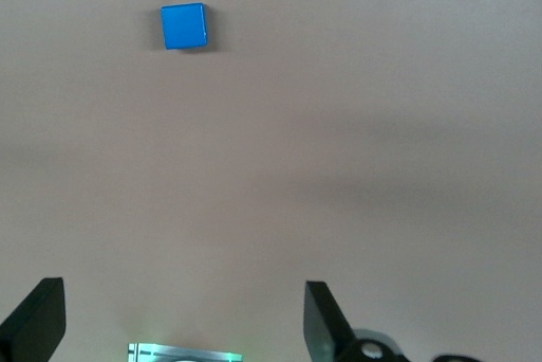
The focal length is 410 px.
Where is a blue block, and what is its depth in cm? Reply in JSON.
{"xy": [184, 20], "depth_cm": 47.9}
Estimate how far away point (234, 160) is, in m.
0.583
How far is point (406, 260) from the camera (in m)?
0.627
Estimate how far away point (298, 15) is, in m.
0.520
